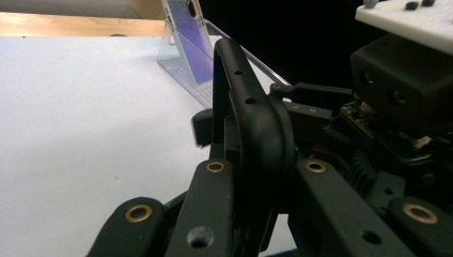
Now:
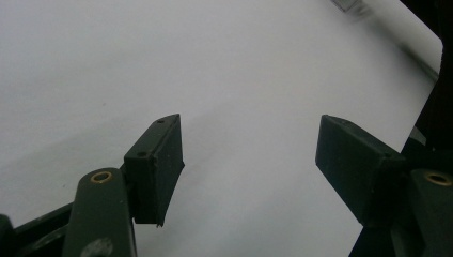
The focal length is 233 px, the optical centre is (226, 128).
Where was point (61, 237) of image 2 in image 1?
on the gripper
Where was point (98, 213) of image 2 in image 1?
on the gripper
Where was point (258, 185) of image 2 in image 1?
out of view
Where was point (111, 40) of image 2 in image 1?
out of view
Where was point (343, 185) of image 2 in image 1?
on the gripper
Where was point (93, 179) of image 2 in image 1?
on the gripper
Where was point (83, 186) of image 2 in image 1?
on the gripper
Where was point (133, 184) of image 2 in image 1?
on the gripper
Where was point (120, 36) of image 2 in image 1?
out of view
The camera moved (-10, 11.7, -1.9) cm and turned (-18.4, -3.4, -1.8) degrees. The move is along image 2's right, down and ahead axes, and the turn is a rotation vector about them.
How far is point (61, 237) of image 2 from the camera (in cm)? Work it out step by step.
Match in image 1: it moves with the camera, so can't triangulate
Depth ≈ 5.8 cm
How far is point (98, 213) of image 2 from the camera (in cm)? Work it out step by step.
Match in image 1: it moves with the camera, so can't triangulate
Depth ≈ 5.6 cm
